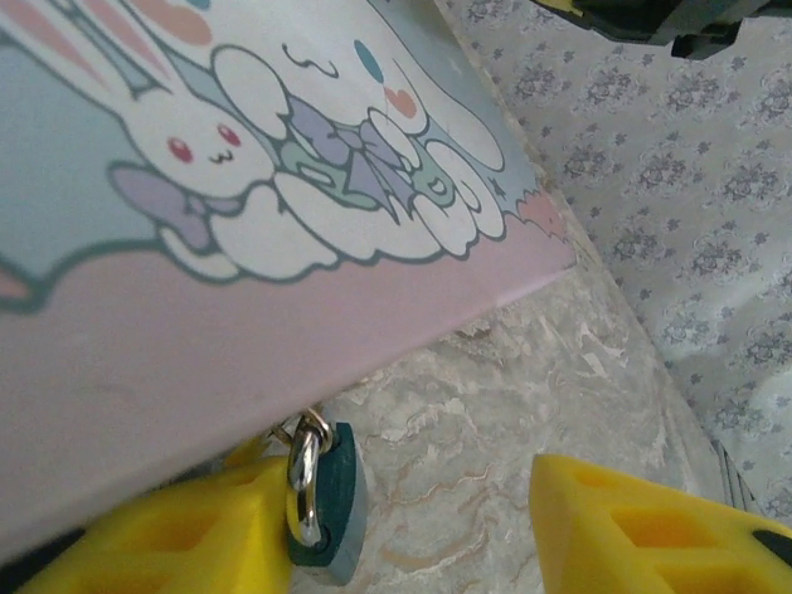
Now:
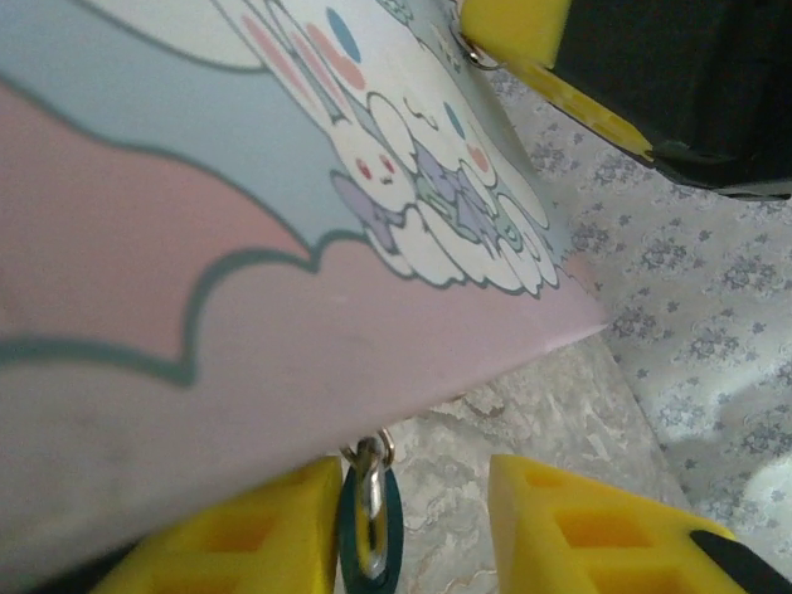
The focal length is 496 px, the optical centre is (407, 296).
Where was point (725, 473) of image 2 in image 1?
[730, 385]
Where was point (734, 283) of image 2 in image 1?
[735, 195]
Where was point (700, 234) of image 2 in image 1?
[699, 147]
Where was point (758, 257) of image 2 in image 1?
[760, 165]
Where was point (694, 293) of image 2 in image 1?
[694, 209]
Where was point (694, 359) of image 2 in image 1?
[696, 275]
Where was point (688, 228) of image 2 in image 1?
[686, 141]
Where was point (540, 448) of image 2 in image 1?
[531, 367]
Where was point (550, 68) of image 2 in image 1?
out of view
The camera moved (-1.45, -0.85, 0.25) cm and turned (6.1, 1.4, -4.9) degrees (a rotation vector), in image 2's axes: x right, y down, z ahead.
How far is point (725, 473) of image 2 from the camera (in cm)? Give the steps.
Match in image 1: (730, 385)
Lens distortion: small
Without the rotation = (730, 385) rotated by (-6.1, -1.4, 4.9) degrees = (711, 466)
Shift in x = 711 - 725 = -14 px
Pixels from centre = 711 - 407 = 304 px
Depth = (focal length · move right - pixels from centre · move ahead) / shift = (496 · (-1.45) - 304 · 0.25) / (-14) = (-719.2 - 76) / (-14) = -795.2 / (-14) = 56.8 cm
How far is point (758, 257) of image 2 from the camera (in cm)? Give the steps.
Match in image 1: (760, 165)
Lens distortion: small
Without the rotation = (760, 165) rotated by (-6.1, -1.4, 4.9) degrees = (743, 251)
Shift in x = 743 - 758 = -15 px
Pixels from centre = 743 - 407 = 336 px
Depth = (focal length · move right - pixels from centre · move ahead) / shift = (496 · (-1.45) - 336 · 0.25) / (-15) = (-719.2 - 84) / (-15) = -803.2 / (-15) = 53.5 cm
